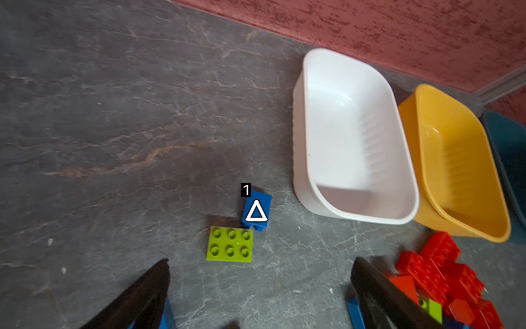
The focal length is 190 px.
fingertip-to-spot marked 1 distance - 13.3 cm
